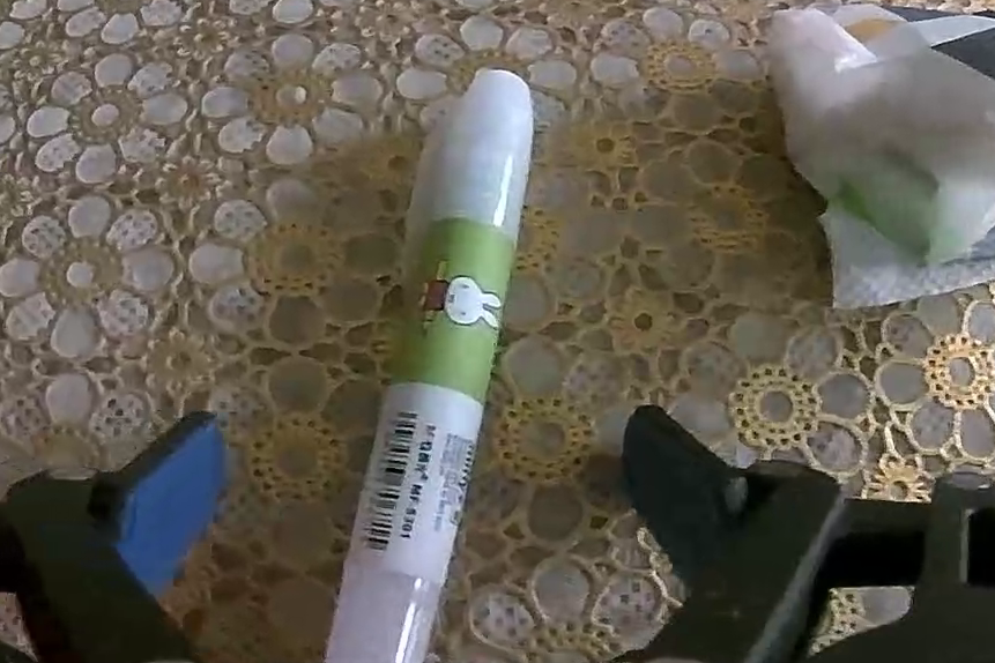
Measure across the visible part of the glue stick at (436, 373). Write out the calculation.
Real size ≈ 1.8 cm
Edge pixels: (393, 365), (489, 383)
Size in pixels = √((489 − 393)² + (383 − 365)²) = 98 px
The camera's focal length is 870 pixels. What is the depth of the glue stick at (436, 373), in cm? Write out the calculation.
Distance = focal length × real size / size in pixels = 870 × 1.8 / 98 = 16.0 cm
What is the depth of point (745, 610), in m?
0.070
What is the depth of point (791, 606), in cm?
7.1
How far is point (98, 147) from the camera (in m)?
0.205
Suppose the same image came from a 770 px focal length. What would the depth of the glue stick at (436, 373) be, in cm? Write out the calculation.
Distance = focal length × real size / size in pixels = 770 × 1.8 / 98 = 14.1 cm
